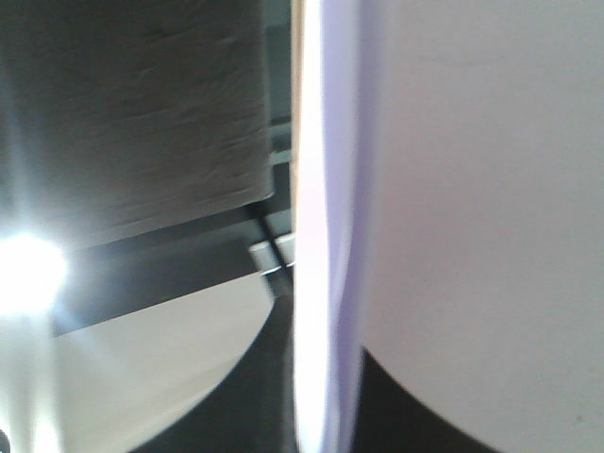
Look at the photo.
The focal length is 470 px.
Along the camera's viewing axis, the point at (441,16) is 24.3cm out.
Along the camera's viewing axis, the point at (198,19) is 82.0cm out.
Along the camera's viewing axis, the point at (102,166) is 86.1cm out.
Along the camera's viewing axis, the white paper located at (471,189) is 27.9cm out.
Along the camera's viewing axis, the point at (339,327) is 10.9cm out.
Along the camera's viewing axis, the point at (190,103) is 88.3cm out.
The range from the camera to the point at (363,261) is 28.5cm.
